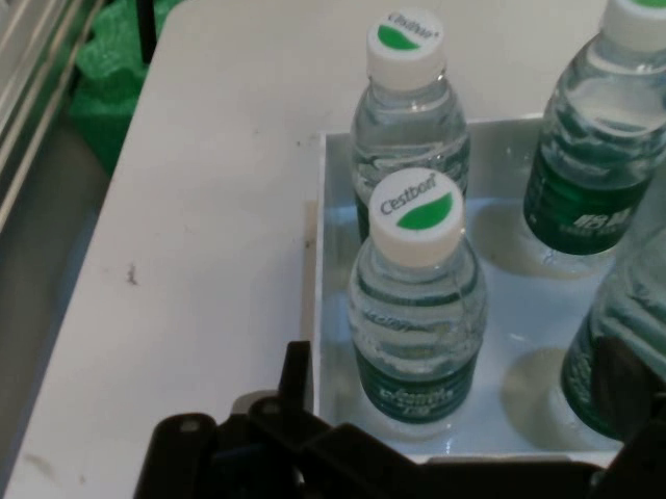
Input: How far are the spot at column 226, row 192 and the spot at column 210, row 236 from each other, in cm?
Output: About 4 centimetres
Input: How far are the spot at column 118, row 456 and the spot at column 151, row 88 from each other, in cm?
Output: About 31 centimetres
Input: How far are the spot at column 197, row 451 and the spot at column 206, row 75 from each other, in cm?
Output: About 47 centimetres
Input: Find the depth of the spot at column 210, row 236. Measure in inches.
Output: About 18 inches
